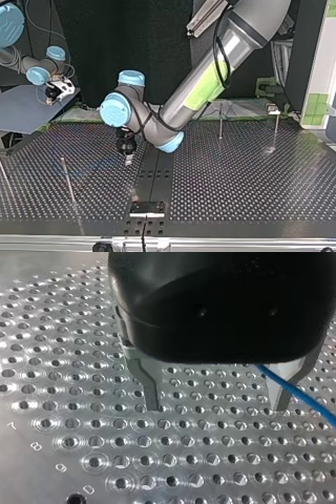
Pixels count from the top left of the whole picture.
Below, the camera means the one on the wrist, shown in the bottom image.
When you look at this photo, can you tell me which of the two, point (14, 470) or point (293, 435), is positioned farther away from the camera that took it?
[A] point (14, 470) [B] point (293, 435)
[B] point (293, 435)
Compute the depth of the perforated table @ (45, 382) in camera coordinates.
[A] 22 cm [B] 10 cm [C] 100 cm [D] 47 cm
[A] 22 cm
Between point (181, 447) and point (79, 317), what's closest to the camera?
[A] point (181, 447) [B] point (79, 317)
[A] point (181, 447)
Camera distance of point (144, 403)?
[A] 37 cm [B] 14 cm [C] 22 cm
[C] 22 cm
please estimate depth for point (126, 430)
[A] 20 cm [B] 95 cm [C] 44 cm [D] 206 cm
[A] 20 cm
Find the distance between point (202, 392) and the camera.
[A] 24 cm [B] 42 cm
[A] 24 cm
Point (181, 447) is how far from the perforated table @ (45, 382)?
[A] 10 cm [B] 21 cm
[A] 10 cm
